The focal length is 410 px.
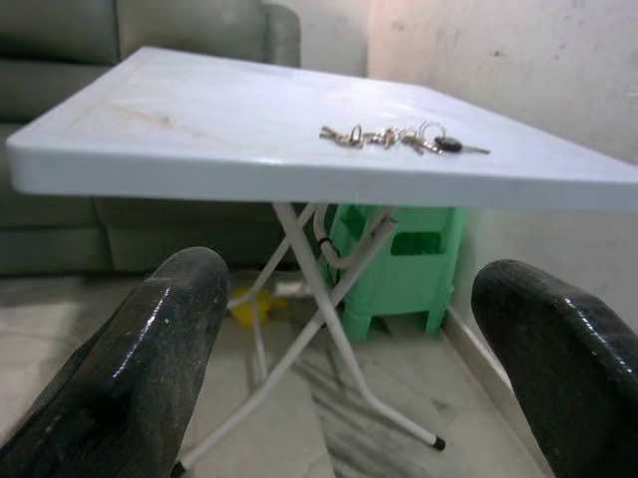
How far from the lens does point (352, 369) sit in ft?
2.772

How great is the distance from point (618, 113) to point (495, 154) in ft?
1.527

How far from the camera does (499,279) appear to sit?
9.3cm

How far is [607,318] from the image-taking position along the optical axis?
69 millimetres

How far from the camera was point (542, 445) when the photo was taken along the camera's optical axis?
2.99 inches

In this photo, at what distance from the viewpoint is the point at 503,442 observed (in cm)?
97.7

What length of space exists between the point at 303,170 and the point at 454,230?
0.837 meters

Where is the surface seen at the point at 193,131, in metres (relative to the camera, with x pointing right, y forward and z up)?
(-0.141, 0.441, 0.110)

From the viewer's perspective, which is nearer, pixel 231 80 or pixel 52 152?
pixel 52 152

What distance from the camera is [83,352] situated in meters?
0.062

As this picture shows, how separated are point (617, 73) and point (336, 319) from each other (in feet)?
2.422

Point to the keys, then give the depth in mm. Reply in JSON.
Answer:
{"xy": [400, 136], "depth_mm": 544}

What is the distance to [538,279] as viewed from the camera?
84mm

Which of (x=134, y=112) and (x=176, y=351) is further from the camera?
(x=134, y=112)

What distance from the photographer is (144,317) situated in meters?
0.067

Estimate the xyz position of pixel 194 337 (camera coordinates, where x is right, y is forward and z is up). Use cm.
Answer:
(-2.5, 8.0, -2.0)

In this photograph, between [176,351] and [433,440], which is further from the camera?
[433,440]

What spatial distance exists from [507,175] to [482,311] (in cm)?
41.1
